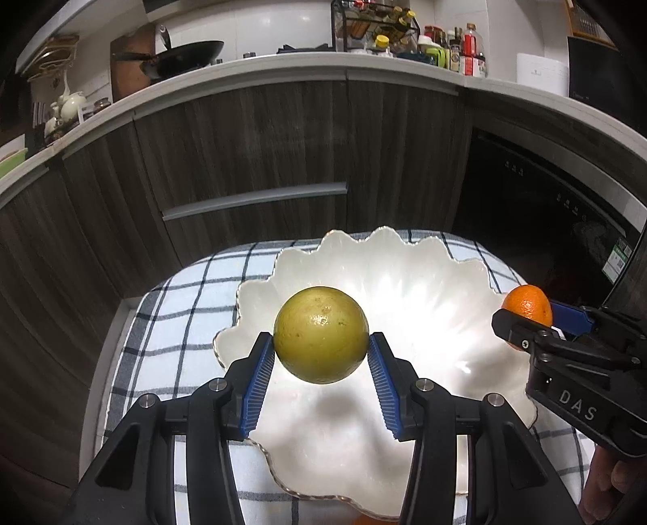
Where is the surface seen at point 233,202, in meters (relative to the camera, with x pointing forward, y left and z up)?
(0.676, 0.254, 0.213)

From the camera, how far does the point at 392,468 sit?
14.8 cm

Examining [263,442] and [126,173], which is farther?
[126,173]

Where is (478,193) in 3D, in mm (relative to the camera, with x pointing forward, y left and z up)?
(629, -492, 254)

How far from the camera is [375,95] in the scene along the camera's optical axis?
1.727 ft

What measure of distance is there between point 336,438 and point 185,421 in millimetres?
154

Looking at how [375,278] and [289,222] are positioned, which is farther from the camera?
[289,222]

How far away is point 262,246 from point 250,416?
33.1 cm

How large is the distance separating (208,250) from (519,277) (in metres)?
0.84

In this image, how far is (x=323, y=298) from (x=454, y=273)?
8.31 inches

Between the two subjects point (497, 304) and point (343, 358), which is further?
point (497, 304)

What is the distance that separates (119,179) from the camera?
20.90 inches

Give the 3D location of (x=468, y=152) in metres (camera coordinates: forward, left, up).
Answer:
(0.618, -0.468, 0.390)

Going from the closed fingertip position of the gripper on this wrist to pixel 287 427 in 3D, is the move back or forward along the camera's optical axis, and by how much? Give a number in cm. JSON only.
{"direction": "forward", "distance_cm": 4.0}

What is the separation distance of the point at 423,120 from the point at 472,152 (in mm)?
185

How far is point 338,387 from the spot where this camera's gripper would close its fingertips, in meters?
0.11

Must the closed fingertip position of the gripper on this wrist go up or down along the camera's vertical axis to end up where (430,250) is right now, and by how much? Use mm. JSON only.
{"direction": "up", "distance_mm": 64}

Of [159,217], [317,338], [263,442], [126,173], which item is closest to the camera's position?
[317,338]

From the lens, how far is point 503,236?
22.24 inches

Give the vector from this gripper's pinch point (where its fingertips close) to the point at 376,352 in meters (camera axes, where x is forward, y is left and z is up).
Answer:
(-0.029, -0.024, 0.001)

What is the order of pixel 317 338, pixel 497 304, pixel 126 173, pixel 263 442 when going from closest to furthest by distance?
pixel 317 338, pixel 263 442, pixel 497 304, pixel 126 173

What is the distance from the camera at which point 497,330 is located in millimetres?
127

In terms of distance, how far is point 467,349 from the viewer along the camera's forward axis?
0.22 meters

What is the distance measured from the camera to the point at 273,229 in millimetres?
765

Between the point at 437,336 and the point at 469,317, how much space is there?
0.04 metres

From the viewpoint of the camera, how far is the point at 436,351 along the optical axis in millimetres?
232

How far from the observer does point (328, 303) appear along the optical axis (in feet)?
0.35
